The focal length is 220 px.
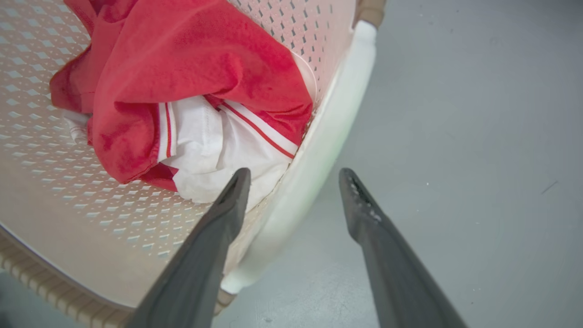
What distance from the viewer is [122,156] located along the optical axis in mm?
203

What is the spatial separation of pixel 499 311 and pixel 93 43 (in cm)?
50.7

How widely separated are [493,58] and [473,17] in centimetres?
5.0

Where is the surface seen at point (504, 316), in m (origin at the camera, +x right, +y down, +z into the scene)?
(0.227, 0.163, 0.220)

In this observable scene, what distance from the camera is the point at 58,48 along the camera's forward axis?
8.80 inches

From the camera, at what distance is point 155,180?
217 millimetres

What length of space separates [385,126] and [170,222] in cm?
22.9

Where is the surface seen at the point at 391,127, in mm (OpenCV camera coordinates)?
(109, -36, 237)

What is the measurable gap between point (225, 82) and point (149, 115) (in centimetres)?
7.6

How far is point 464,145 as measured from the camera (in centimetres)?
22.9

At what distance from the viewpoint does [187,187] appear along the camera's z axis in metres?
0.22

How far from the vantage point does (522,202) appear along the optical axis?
222 mm

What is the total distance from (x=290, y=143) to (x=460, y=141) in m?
0.18

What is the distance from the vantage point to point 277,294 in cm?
24.6

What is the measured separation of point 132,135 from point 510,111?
37.5 centimetres

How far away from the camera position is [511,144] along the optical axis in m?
0.22

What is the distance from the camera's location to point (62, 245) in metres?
0.13

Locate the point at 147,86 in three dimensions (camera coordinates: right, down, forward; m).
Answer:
(-0.117, -0.062, 0.183)
